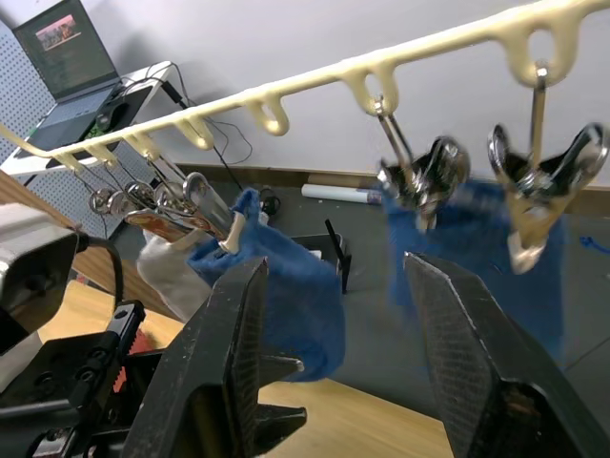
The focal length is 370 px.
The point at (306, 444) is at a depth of 12.6 inches.
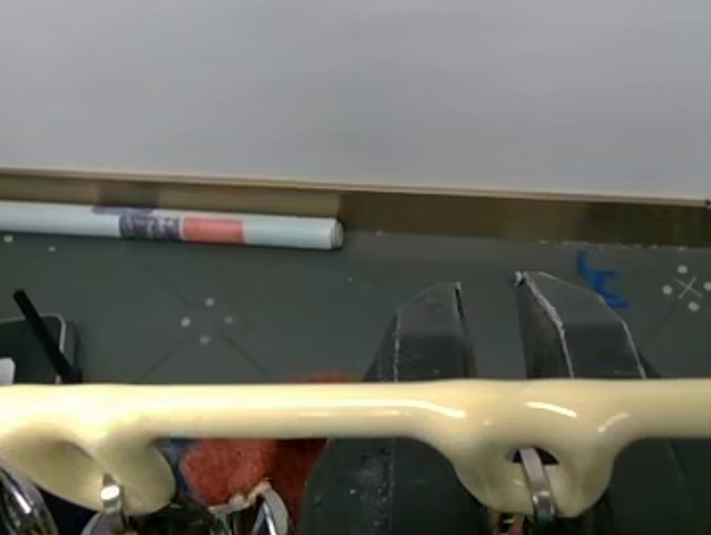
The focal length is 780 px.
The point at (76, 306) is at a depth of 40.4 inches.
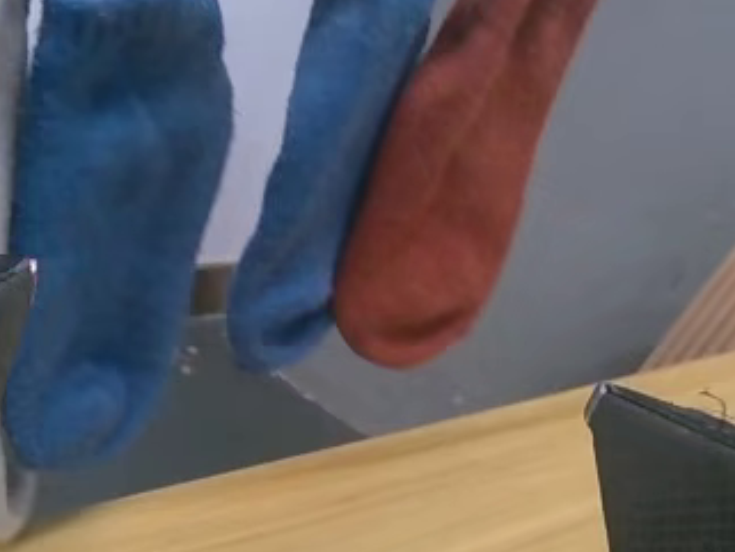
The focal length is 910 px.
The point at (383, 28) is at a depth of 11.9 inches.
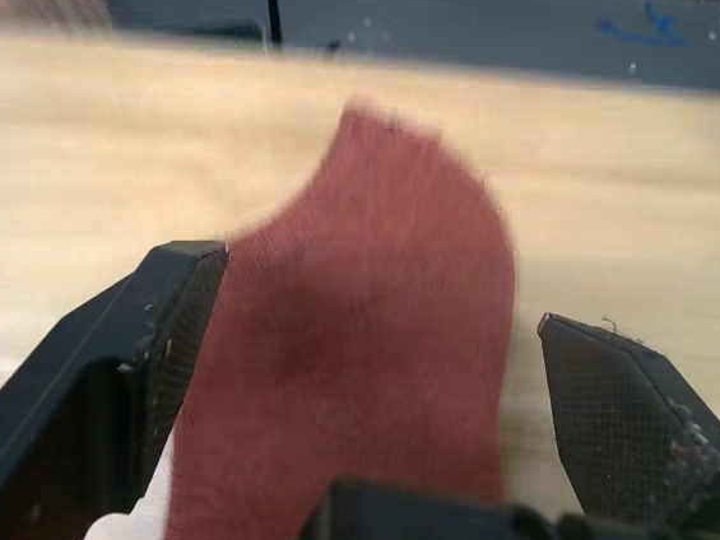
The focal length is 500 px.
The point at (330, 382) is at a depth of 4.5 inches.
